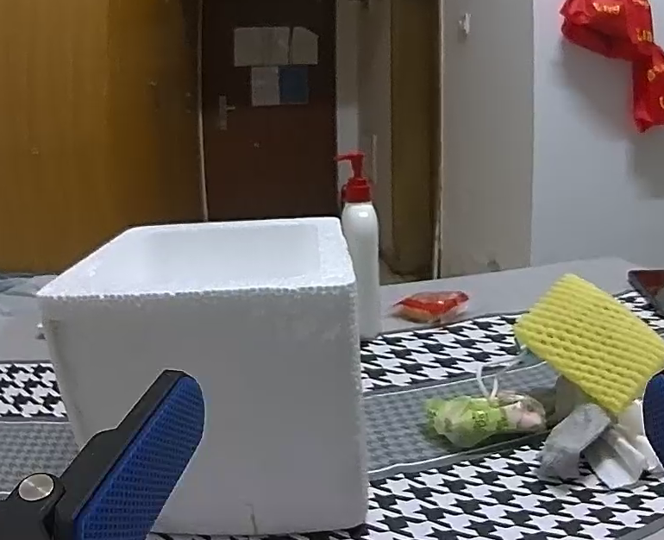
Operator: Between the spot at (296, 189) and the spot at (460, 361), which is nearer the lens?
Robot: The spot at (460, 361).
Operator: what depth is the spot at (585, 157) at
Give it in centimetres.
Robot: About 153.0 cm.
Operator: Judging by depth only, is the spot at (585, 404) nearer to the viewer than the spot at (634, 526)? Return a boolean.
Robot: False
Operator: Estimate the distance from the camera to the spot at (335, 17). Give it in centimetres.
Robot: About 375.6 cm.
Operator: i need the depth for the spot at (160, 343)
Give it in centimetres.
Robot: About 26.2 cm.
